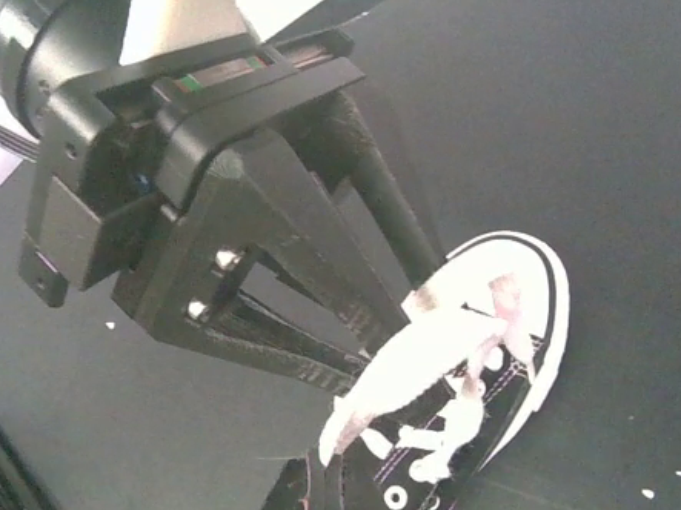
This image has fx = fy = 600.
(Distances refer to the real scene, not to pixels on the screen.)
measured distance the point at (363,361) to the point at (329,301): 26 mm.
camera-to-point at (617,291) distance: 338 mm.
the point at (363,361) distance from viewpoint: 154 mm.
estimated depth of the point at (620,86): 402 mm.
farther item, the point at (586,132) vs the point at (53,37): The point at (586,132).
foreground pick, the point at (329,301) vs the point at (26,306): The point at (329,301).
